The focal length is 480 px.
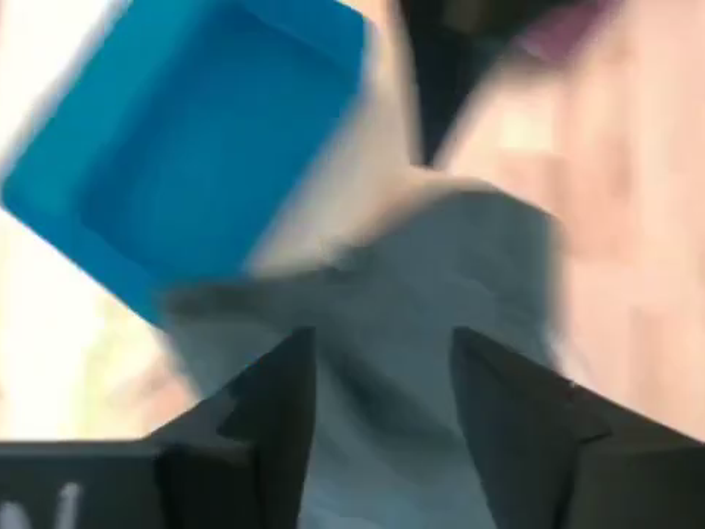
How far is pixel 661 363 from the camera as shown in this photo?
0.326 metres

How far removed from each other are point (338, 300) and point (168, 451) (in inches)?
12.47

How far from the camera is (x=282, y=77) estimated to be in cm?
39.3

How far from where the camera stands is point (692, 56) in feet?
1.158

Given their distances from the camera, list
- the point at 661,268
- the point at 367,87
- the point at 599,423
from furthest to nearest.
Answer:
the point at 367,87
the point at 661,268
the point at 599,423

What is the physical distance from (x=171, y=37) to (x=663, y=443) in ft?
1.432

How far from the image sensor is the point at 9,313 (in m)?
0.398

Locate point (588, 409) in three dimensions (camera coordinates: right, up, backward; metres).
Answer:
(0.033, -0.020, -0.066)

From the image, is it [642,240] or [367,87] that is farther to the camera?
[367,87]

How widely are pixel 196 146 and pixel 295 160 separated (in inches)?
3.46

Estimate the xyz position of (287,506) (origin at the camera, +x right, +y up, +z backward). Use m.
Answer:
(-0.010, -0.038, -0.075)

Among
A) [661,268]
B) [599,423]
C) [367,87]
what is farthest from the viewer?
[367,87]

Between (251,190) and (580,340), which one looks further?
(251,190)

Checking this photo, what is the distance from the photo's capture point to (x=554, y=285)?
341mm

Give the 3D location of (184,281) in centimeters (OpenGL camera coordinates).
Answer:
(-13.5, -1.4, -37.8)

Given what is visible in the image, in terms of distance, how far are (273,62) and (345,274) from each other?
0.189 metres

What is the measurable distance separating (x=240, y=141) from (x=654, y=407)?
14.32 inches

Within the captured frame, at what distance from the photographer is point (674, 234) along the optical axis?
13.25 inches

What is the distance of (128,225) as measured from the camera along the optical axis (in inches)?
15.47

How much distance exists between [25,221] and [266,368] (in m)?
0.345

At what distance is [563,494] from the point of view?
0.202 feet

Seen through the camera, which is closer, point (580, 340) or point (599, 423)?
point (599, 423)

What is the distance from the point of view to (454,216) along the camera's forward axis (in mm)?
355
